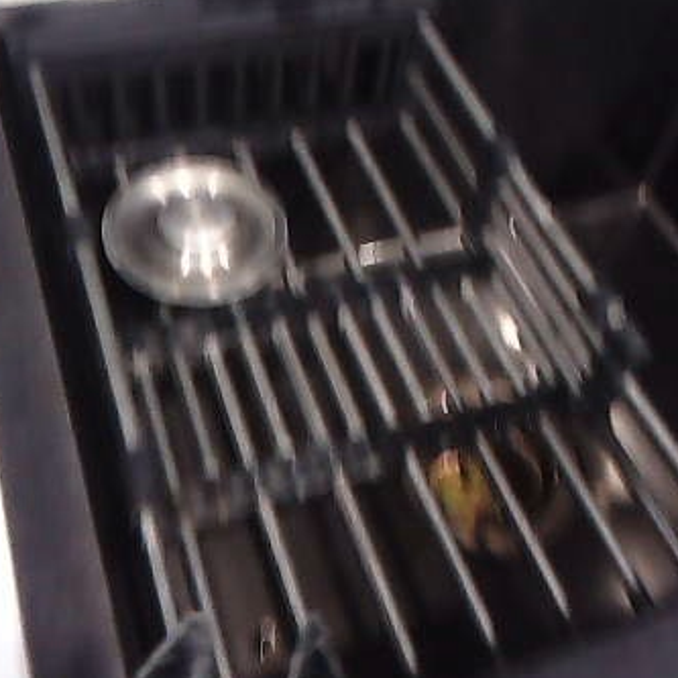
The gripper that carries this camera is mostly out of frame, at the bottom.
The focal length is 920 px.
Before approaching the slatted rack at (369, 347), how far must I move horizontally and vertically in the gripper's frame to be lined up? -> right 1.8 cm, down 15.1 cm
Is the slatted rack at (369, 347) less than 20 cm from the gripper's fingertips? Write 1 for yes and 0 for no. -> 0
